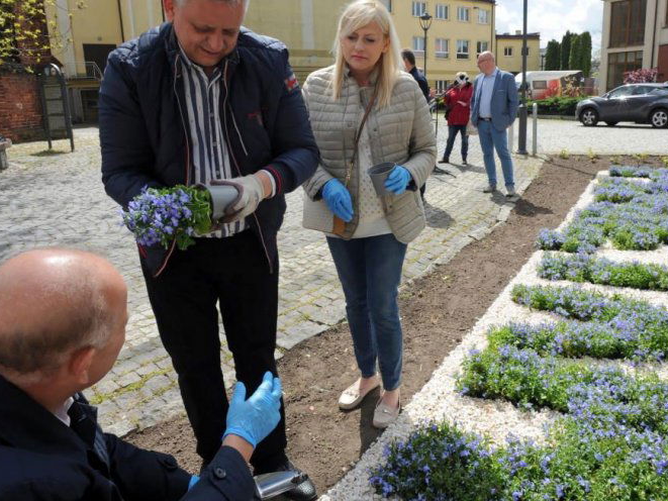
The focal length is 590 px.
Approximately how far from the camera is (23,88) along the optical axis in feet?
56.8

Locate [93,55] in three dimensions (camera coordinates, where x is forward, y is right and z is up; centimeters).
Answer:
(3309, -1328, 1083)

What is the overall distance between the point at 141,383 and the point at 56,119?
52.2 ft

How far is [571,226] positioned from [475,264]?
1.57m

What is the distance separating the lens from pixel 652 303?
4.70 meters

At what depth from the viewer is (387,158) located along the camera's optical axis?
301 centimetres

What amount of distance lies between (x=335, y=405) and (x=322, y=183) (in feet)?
4.62

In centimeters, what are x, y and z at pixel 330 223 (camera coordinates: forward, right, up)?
(303, -1, 14)

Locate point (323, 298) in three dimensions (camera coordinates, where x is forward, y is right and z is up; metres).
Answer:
(5.18, -0.08, -0.42)

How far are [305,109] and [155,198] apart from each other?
32.9 inches

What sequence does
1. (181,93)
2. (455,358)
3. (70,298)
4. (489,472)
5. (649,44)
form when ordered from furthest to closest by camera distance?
(649,44), (455,358), (489,472), (181,93), (70,298)

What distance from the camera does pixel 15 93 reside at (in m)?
16.9

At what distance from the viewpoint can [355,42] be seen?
281 cm

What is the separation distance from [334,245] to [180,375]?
1054mm

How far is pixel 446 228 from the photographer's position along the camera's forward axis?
736cm

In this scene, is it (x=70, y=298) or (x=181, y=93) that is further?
(x=181, y=93)

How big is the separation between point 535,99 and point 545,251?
3402cm

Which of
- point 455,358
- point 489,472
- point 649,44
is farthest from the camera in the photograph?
point 649,44

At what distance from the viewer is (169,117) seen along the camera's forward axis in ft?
7.31

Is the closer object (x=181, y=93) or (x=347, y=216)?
(x=181, y=93)

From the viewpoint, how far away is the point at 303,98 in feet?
9.23

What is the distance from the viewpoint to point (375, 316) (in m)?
3.15

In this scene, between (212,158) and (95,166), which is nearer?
(212,158)
